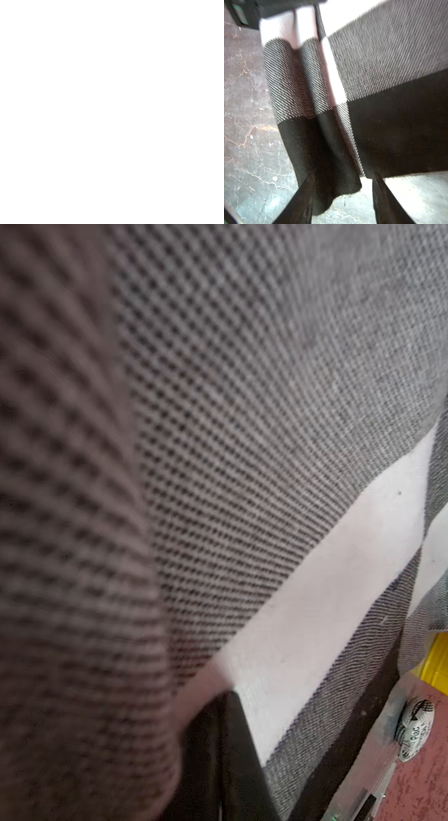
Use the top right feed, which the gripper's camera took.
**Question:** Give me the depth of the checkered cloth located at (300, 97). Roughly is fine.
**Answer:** 14 cm

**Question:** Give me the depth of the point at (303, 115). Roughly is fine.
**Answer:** 13 cm

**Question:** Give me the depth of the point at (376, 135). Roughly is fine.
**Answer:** 13 cm

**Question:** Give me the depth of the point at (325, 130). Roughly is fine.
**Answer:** 14 cm

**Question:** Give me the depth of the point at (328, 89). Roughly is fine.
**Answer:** 14 cm

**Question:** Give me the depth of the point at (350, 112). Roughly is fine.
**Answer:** 14 cm

